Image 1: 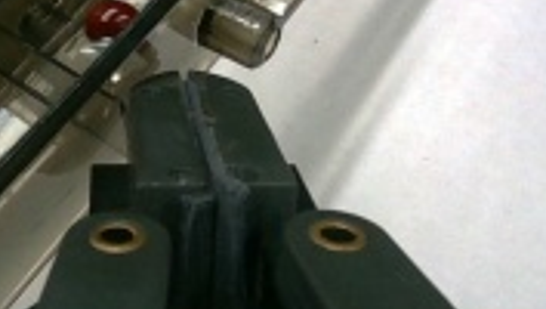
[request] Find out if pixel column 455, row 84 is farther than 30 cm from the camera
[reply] no
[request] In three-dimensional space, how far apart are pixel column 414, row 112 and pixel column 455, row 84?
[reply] 1.3 cm
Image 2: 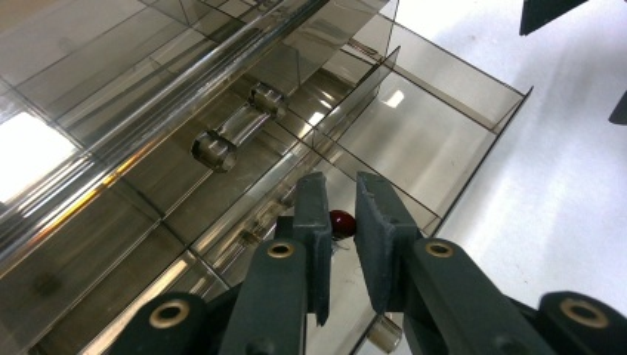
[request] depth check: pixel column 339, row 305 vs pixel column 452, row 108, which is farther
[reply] pixel column 452, row 108
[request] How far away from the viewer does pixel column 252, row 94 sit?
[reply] 10.6 cm
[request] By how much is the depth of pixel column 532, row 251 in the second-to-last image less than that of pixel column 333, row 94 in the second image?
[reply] 7.0 cm
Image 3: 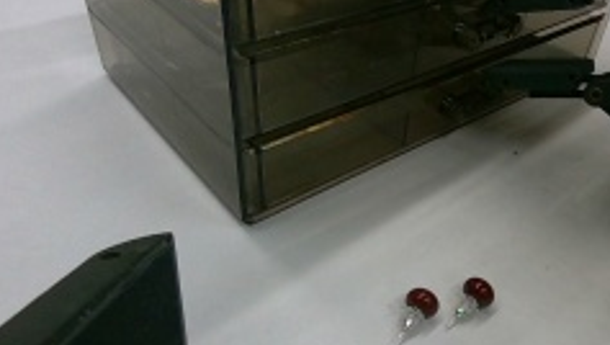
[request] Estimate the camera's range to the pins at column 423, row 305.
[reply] 17.6 cm
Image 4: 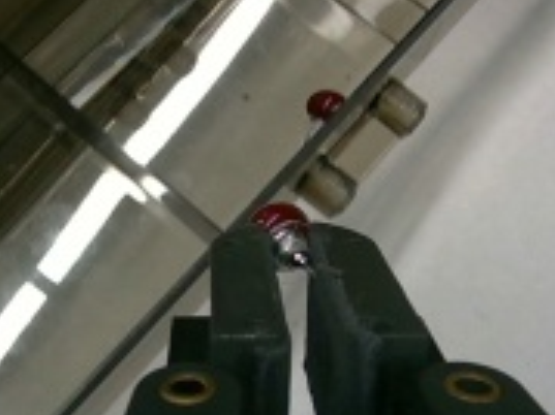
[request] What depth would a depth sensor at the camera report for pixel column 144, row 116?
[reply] 20.7 cm
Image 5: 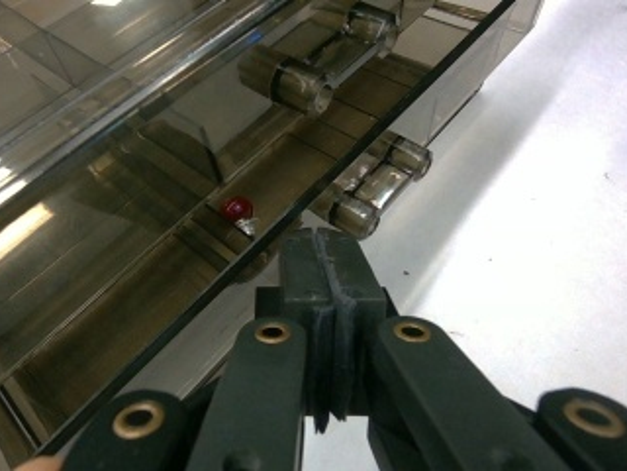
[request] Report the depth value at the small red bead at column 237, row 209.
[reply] 17.7 cm
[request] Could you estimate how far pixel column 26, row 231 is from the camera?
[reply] 6.4 cm
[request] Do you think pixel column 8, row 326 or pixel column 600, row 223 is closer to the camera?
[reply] pixel column 8, row 326
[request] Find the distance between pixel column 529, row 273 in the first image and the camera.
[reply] 15.1 cm
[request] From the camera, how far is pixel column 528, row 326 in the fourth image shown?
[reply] 18.4 cm
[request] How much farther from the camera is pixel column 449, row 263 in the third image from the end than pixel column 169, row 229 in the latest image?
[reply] 10.8 cm
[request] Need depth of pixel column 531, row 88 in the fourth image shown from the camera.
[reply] 21.1 cm
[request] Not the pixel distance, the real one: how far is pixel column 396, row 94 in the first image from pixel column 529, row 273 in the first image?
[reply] 4.7 cm
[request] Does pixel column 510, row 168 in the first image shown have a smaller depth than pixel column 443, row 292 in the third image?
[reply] yes
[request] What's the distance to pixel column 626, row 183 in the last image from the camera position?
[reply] 18.2 cm
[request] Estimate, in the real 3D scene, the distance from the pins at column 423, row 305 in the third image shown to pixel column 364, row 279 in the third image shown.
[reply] 2.5 cm
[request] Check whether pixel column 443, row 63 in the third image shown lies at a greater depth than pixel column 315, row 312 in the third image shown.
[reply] yes
